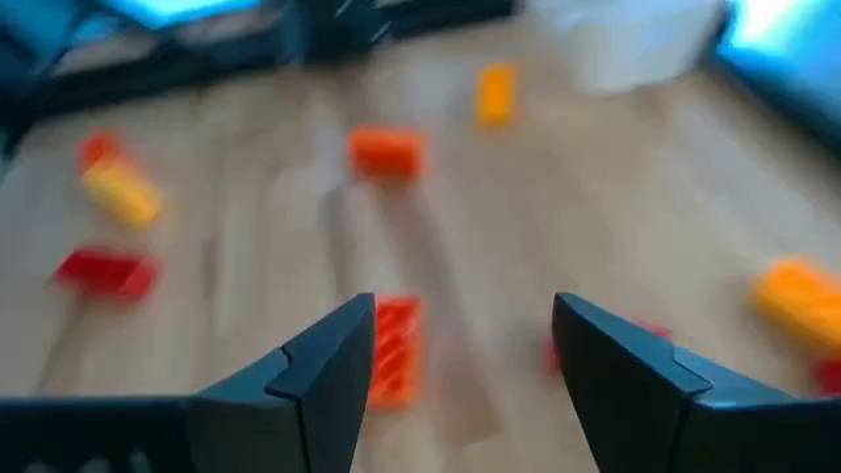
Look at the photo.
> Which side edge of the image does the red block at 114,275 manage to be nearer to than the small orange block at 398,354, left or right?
left
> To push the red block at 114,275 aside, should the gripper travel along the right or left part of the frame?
left
